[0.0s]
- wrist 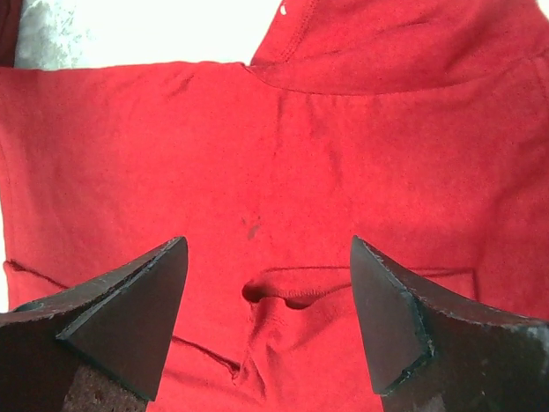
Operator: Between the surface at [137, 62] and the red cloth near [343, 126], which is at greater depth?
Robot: The surface at [137, 62] sits farther back.
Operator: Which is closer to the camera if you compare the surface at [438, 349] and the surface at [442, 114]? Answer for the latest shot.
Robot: Should be the surface at [438, 349].
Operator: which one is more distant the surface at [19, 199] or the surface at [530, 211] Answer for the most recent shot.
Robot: I think the surface at [19, 199].
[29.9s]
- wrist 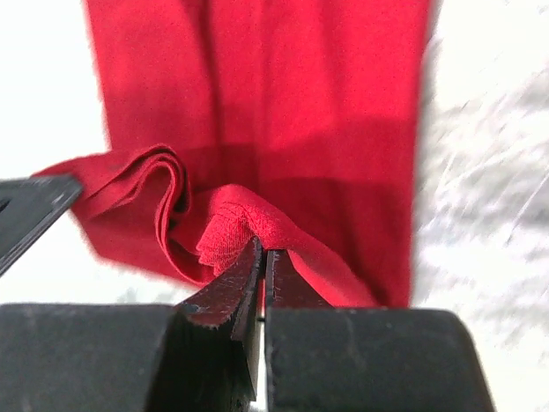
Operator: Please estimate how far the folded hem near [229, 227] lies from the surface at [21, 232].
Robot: Looks like 12.3cm.
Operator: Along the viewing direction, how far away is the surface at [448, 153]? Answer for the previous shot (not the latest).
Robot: 23.3cm, roughly.
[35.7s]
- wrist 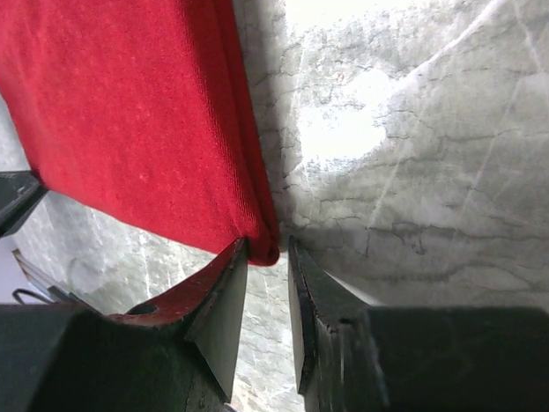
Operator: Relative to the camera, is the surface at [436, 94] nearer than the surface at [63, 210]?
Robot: yes
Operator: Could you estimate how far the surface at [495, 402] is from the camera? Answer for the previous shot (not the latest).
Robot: Roughly 20.8cm from the viewpoint.
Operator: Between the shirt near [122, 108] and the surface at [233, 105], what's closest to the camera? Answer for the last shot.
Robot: the surface at [233, 105]
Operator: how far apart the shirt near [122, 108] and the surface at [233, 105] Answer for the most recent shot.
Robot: They're about 7.3cm apart.
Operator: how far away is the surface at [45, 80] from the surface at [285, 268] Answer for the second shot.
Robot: They're about 34.2cm apart.
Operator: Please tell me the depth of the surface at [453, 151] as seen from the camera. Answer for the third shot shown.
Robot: Maybe 9.3cm.
